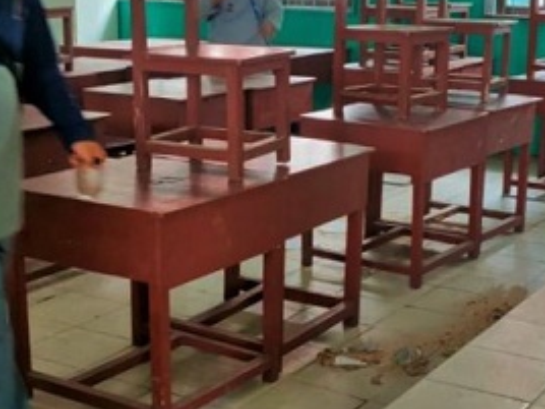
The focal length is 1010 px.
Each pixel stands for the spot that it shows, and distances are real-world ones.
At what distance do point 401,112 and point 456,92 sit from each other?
3.27 ft

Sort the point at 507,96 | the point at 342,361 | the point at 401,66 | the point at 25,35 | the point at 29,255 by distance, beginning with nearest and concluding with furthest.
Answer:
the point at 25,35 → the point at 29,255 → the point at 342,361 → the point at 401,66 → the point at 507,96

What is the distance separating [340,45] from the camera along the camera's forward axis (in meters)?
4.46

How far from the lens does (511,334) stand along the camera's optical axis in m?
3.25

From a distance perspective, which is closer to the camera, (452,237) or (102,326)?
(102,326)

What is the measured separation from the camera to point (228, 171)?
9.70 feet

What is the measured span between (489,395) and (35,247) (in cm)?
133

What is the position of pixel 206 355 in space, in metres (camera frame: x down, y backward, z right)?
(0.52, -3.52, -0.23)

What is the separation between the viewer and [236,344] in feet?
11.2

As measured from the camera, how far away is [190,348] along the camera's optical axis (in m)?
3.57

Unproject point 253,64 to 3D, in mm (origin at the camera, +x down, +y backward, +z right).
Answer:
(-407, -2897, -56)

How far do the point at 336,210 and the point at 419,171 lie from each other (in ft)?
2.38

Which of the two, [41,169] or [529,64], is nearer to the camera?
[41,169]

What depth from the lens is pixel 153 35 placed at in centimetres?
806

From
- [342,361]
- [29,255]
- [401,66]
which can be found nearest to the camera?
[29,255]

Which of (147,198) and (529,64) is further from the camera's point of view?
(529,64)

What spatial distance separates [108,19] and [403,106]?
478 centimetres

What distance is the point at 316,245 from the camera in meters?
4.83

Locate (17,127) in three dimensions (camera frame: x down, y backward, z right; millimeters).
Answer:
(-180, -2318, -594)

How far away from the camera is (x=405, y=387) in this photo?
3.26 m

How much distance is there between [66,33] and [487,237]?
239cm

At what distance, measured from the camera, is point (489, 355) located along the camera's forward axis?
3089 millimetres

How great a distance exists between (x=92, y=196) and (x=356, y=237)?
1.20 meters
